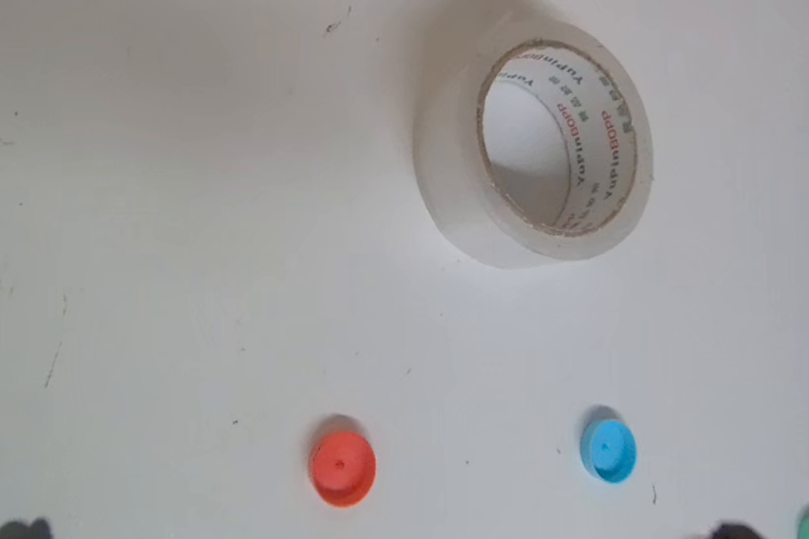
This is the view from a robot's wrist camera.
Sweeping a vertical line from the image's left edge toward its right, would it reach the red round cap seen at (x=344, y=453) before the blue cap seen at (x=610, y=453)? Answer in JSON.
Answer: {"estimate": "yes"}
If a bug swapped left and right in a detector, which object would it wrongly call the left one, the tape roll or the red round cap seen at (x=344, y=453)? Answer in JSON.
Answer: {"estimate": "the tape roll"}
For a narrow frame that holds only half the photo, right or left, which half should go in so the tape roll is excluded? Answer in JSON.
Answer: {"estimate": "left"}
